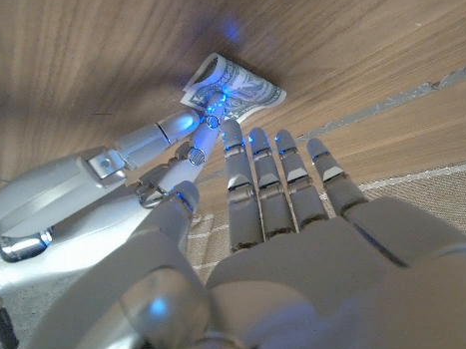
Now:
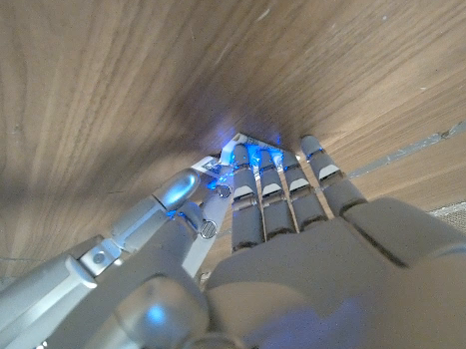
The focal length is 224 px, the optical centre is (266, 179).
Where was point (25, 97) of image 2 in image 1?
out of view
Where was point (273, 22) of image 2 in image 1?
out of view
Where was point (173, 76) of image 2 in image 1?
out of view
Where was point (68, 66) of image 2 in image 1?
out of view
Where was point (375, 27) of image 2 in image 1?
out of view
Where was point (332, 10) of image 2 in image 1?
out of view
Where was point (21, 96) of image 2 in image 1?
out of view
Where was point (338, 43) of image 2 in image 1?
out of view
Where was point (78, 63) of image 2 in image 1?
out of view
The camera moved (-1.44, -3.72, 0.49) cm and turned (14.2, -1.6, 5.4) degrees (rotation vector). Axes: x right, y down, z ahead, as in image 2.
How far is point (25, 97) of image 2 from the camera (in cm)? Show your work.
Same point in image 1: out of view, so can't triangulate
Estimated depth ≈ 10.4 cm
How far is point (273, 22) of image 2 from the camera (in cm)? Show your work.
Same point in image 1: out of view, so can't triangulate
Estimated depth ≈ 8.8 cm
